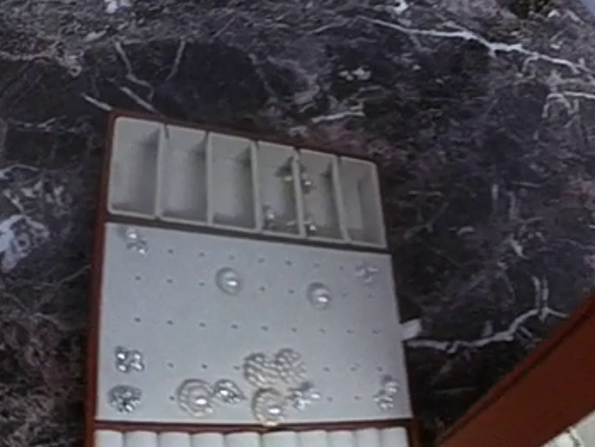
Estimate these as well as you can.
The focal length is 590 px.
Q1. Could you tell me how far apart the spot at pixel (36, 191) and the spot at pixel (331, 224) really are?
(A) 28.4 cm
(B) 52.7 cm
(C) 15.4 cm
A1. C

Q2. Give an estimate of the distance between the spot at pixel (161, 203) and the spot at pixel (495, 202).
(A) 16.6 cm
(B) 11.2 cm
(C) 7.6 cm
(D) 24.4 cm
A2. D

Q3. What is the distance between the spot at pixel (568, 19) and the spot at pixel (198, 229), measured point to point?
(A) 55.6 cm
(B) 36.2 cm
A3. A

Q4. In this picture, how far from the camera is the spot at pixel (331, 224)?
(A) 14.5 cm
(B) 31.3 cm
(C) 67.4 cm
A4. B

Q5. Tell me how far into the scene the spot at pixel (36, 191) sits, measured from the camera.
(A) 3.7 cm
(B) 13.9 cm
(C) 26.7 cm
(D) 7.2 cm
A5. C

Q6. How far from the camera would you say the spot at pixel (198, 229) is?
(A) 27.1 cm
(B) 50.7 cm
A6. A

